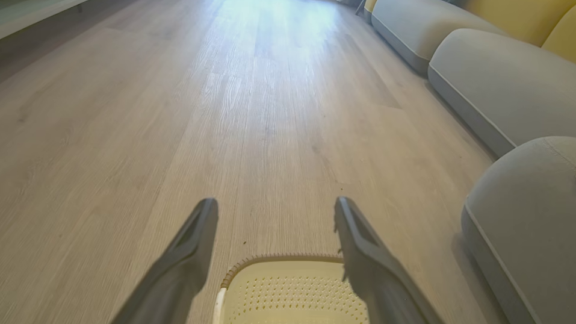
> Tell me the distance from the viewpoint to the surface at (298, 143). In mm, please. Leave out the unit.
1009
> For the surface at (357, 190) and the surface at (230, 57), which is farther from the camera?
surface at (230, 57)
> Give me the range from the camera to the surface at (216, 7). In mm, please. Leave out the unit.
2184
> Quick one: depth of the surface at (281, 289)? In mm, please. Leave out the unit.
485
